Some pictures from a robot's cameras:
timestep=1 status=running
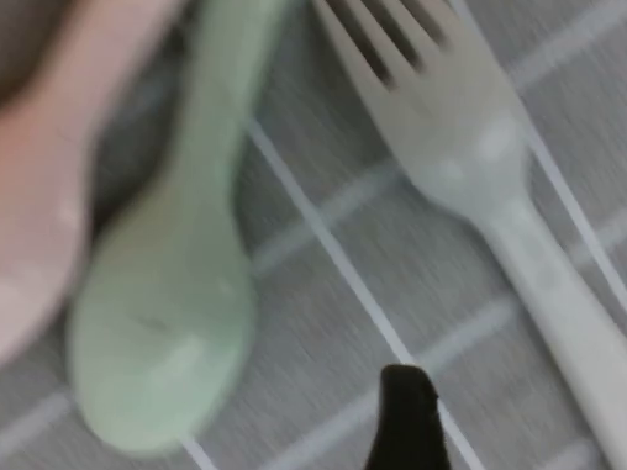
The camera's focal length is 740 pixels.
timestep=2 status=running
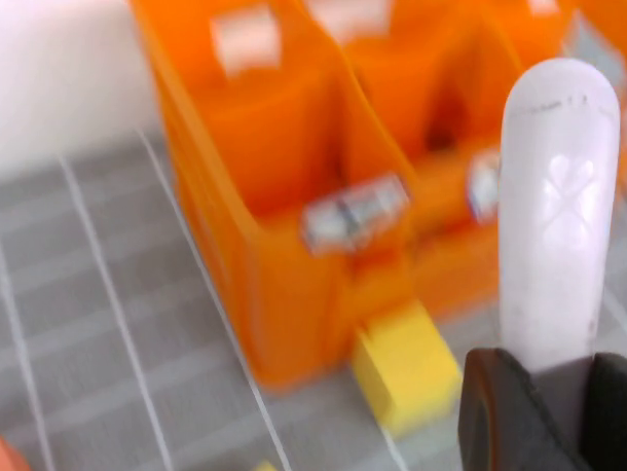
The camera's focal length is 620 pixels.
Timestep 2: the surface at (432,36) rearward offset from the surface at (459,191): 6.7 centimetres
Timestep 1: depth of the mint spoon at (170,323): 15.2 centimetres
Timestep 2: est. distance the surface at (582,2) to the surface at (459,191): 14.1 centimetres
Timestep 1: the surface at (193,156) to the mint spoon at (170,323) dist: 3.5 centimetres
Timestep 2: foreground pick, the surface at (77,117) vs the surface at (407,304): the surface at (407,304)
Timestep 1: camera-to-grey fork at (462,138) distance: 15.7 centimetres
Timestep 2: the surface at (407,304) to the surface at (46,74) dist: 22.5 centimetres
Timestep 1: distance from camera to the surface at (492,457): 17.2 centimetres
